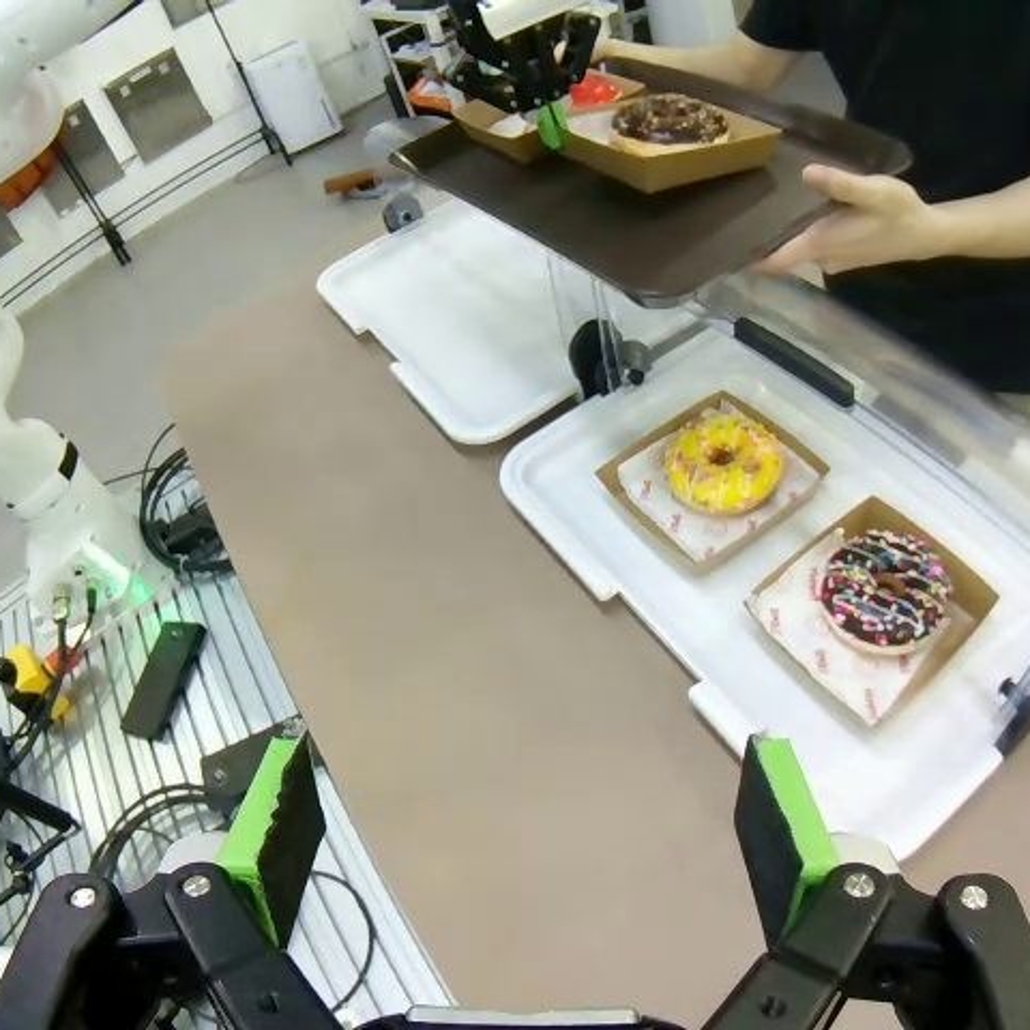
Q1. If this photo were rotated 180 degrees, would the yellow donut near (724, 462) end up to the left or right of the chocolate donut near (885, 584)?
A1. right

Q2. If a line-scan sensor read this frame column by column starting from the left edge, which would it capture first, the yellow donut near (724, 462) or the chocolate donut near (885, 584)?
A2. the yellow donut

